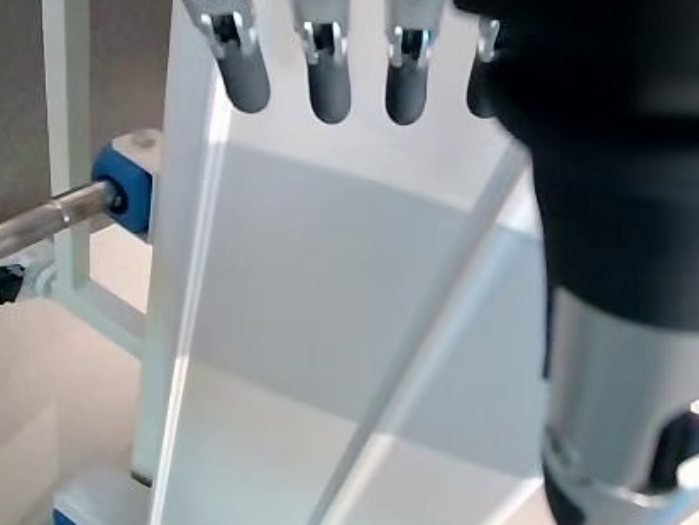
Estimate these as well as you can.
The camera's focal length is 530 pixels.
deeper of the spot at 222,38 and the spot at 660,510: spot at 222,38
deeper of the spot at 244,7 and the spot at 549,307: spot at 244,7
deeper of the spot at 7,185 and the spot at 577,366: spot at 7,185
